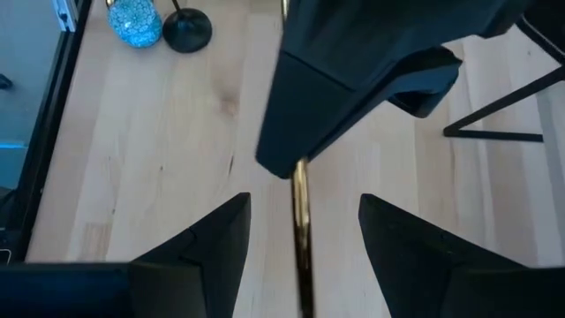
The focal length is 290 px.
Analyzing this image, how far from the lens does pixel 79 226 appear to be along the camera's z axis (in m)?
0.343

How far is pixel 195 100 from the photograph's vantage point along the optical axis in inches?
15.15

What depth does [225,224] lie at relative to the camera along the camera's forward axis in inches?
3.03

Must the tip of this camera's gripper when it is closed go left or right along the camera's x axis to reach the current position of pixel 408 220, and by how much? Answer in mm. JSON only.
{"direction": "right", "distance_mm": 25}

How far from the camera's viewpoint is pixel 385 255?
0.086 meters

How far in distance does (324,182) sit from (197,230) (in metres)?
0.298

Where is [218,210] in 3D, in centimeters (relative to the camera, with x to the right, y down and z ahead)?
(-1.9, 1.6, 8.8)

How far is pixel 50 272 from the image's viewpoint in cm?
3.4

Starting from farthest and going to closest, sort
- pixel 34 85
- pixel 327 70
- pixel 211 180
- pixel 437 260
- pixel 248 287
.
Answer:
pixel 34 85, pixel 211 180, pixel 248 287, pixel 327 70, pixel 437 260

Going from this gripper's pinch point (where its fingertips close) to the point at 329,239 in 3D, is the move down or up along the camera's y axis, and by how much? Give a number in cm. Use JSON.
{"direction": "down", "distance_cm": 8.1}

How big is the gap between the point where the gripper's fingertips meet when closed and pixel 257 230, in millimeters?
250

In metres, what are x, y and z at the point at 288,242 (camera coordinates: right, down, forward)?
(0.009, 0.102, 0.343)

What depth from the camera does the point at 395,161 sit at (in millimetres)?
369

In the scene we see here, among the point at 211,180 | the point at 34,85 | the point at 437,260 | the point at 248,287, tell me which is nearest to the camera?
the point at 437,260

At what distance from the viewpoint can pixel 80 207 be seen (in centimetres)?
34.8

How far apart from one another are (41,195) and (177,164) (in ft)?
0.562

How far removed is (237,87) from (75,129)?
220mm

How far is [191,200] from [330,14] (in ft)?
1.028

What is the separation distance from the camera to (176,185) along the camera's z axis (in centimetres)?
35.7

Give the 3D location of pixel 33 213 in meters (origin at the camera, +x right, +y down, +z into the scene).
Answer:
(-0.304, 0.069, 0.349)

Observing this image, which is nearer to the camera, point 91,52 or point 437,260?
point 437,260

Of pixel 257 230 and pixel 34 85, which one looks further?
pixel 34 85

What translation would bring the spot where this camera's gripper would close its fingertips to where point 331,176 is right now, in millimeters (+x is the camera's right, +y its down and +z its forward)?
(53, 6, 254)

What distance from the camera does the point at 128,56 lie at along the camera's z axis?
0.399 m

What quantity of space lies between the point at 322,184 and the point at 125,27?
12.64 inches

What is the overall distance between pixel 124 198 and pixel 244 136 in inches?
6.53

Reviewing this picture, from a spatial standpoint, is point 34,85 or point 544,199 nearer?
point 544,199
